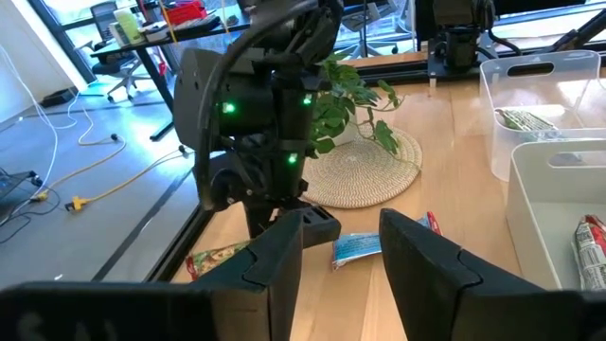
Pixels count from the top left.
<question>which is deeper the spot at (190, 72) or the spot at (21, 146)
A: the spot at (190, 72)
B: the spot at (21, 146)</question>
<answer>B</answer>
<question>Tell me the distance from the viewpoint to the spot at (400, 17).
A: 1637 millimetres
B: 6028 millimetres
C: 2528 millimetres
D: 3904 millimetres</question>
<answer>C</answer>
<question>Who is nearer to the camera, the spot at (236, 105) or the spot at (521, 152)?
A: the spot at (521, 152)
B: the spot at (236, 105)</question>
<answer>B</answer>
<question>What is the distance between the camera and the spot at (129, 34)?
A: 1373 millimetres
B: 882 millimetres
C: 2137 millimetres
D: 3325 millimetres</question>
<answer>C</answer>
